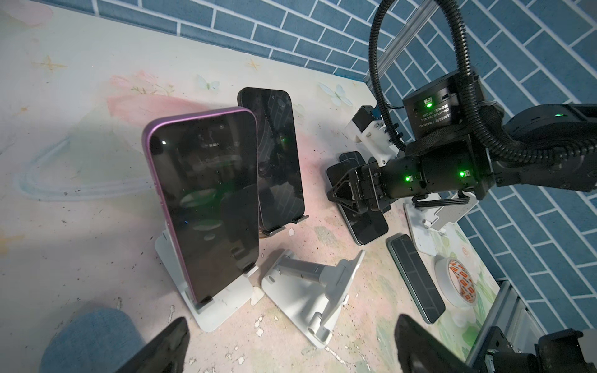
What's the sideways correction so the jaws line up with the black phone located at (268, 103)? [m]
0.022 m left

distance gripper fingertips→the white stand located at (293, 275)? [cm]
15.2 cm

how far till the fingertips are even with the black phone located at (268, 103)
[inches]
7.7 in

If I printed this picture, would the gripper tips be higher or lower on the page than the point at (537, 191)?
lower

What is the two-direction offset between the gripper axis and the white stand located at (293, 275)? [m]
0.006 m right / 0.091 m down

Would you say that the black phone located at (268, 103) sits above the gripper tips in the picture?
yes

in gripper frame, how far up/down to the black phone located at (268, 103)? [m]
0.077 m up

